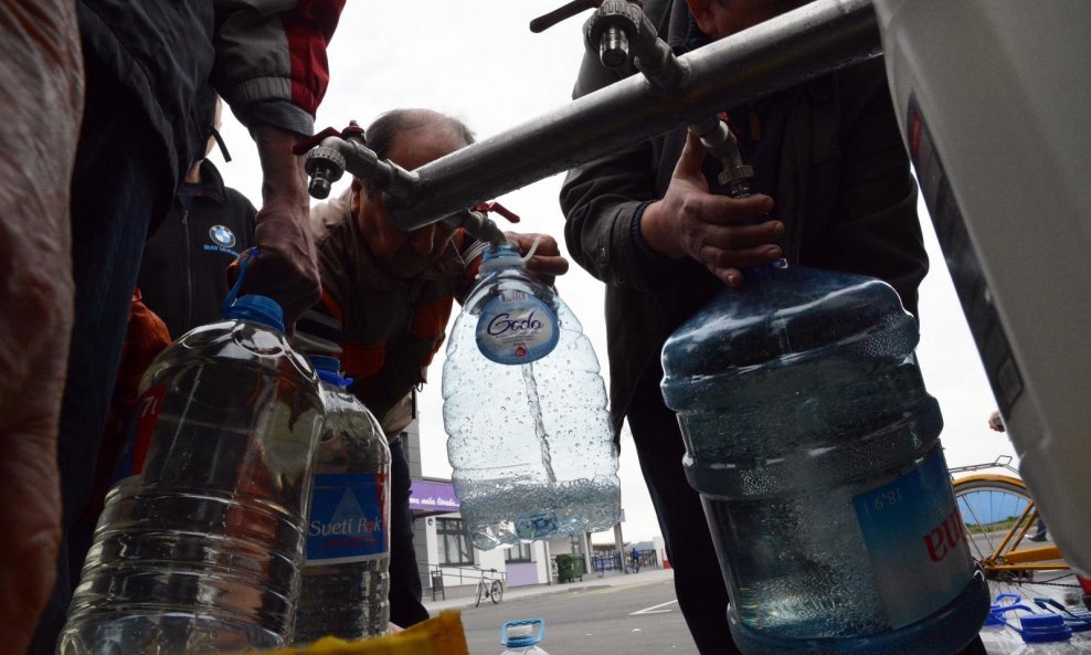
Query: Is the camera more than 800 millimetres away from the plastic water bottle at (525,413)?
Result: yep
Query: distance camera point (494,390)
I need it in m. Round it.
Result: 1.03 metres
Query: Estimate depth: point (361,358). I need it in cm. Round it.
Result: 85 centimetres
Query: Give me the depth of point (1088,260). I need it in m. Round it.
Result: 0.27 metres
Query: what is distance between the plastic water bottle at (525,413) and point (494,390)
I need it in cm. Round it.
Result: 4 centimetres
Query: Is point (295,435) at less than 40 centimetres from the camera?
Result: nope
